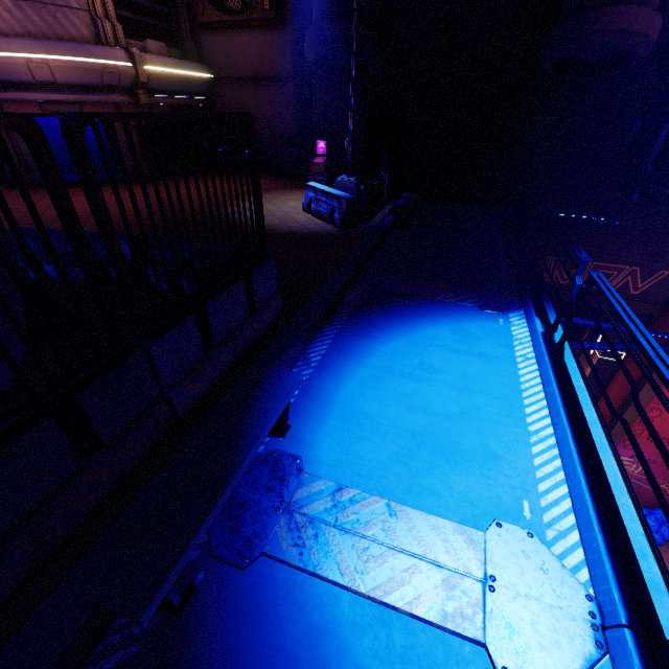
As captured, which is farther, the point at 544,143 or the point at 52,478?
the point at 544,143

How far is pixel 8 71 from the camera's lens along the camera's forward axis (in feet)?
36.2

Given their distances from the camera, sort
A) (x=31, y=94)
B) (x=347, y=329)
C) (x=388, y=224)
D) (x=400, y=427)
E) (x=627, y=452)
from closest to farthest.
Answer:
(x=400, y=427) < (x=347, y=329) < (x=388, y=224) < (x=31, y=94) < (x=627, y=452)

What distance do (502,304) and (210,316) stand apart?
512 centimetres

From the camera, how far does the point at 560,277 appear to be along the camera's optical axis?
45.1 ft

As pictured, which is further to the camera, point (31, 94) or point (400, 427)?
point (31, 94)

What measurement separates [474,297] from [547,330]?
150 cm

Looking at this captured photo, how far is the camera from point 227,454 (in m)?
2.70

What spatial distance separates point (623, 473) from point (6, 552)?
15.4ft

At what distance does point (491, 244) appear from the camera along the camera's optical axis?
917 cm

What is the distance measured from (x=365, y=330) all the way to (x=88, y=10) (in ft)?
53.2

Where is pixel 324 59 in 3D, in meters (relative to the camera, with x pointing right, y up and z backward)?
(-0.34, 9.53, -11.58)

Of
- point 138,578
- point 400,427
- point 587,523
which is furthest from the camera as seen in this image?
point 400,427

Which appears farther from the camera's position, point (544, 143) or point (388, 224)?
point (544, 143)

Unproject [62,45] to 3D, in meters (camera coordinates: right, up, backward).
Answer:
(-9.18, 9.74, -11.27)

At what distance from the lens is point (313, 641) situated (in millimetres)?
2260

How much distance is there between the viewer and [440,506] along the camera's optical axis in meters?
3.05

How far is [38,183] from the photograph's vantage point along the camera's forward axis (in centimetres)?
1375

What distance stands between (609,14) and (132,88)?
623 inches

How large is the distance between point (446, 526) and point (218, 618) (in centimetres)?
189

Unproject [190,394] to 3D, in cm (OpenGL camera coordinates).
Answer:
(-161, -67, -375)

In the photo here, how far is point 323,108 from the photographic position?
1378 cm

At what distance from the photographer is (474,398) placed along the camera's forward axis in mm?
4199
